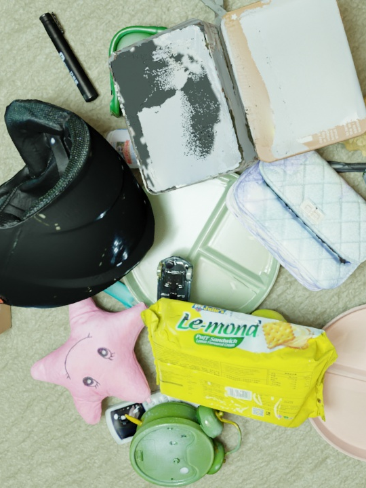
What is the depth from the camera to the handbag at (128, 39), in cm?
82.0
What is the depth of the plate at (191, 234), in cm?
86.3
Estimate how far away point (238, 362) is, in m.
0.771
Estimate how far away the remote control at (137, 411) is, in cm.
90.3
